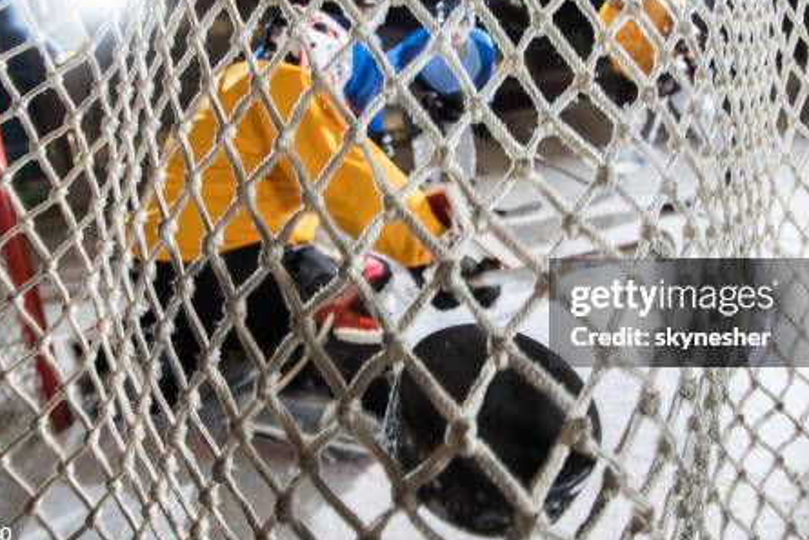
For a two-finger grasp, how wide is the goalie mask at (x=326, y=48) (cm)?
19.5 cm
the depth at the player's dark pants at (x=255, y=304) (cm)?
270.0 cm
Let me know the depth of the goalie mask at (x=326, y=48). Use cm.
306.1 cm
